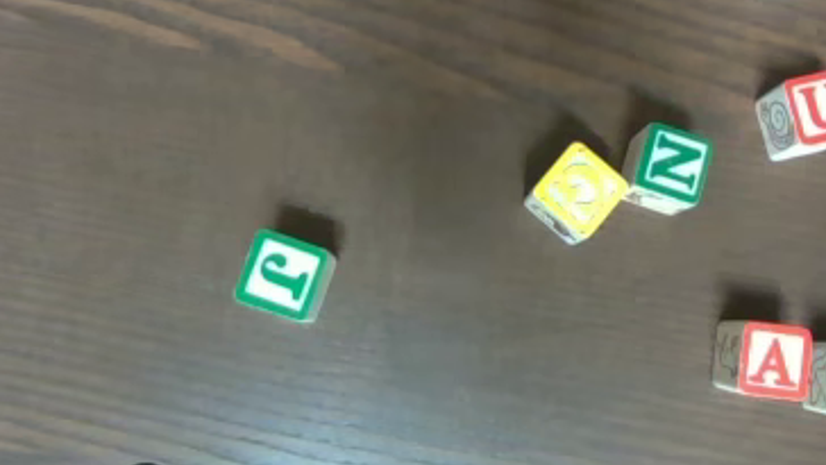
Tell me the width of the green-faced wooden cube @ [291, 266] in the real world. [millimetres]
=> about 32 mm
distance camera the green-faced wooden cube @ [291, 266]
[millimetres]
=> about 290 mm
